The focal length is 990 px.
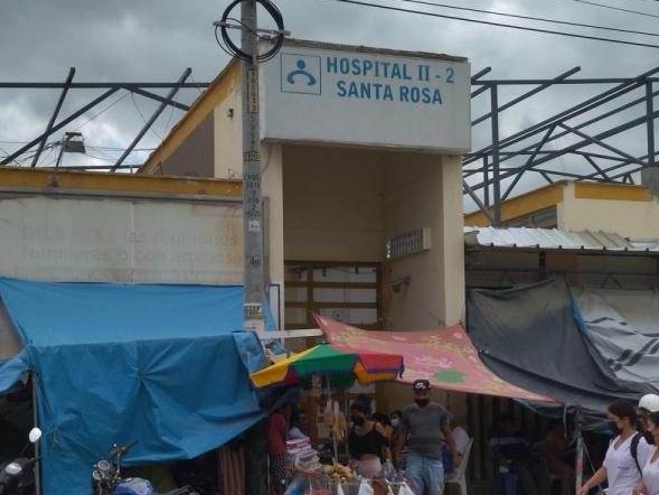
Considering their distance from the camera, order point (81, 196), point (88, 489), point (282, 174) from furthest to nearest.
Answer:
1. point (282, 174)
2. point (81, 196)
3. point (88, 489)

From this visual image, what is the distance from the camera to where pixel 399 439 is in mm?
10911

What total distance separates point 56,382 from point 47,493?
105cm

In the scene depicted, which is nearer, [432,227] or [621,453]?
[621,453]

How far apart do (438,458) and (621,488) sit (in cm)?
311

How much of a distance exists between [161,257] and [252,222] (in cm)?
205

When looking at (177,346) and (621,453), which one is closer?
(621,453)

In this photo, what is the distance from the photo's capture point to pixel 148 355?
10012mm

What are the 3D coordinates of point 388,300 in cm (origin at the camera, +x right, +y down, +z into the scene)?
(90, 81, 1505)

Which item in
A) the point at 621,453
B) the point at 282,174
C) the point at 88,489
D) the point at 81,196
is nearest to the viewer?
the point at 621,453

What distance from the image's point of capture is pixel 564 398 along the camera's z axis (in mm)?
11850

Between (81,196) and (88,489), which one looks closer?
(88,489)

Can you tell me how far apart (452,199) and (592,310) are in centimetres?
250

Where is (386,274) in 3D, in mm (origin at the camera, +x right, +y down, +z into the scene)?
(879, 423, 15220)

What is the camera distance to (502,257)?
14.2 metres

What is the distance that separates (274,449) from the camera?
10.6 metres

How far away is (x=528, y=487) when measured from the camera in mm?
12441

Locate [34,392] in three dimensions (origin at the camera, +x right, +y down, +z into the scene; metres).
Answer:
(-2.84, 1.40, 9.52)

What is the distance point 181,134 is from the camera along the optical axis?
16.7m

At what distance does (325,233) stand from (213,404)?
551cm

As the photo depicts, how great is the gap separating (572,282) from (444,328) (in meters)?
2.56

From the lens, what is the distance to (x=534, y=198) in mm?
23969

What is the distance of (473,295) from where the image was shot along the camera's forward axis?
1339 centimetres
